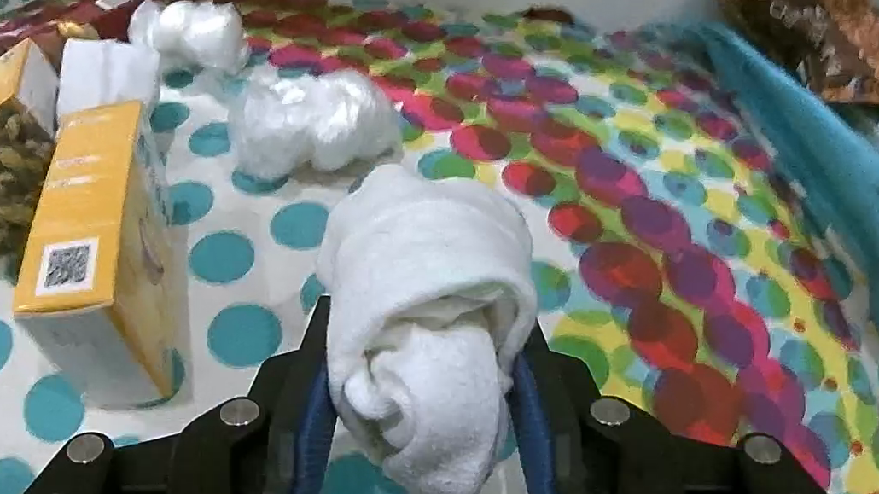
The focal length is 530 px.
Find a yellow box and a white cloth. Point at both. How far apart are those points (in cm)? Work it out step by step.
Yellow box: pixel (95, 293), depth ≈ 10.4 cm
White cloth: pixel (422, 267), depth ≈ 9.3 cm
Gap across the image ≈ 7.8 cm
Depth gap = 10.4 − 9.3 = 1.1 cm
Total distance = √(gap across the image² + depth gap²) = √(7.8² + 1.1²) = 7.9 cm
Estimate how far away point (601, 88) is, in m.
0.290
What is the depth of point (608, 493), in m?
0.062
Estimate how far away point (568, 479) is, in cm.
6.4
